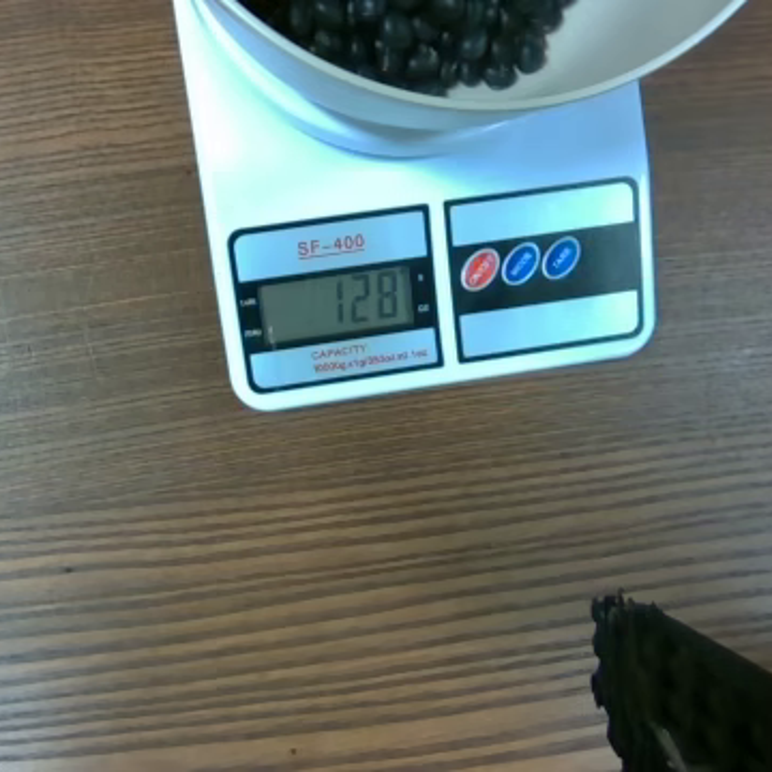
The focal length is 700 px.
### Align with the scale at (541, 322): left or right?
It's right for the scale at (541, 322).

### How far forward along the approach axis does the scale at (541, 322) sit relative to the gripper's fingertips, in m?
Estimated 0.16 metres.

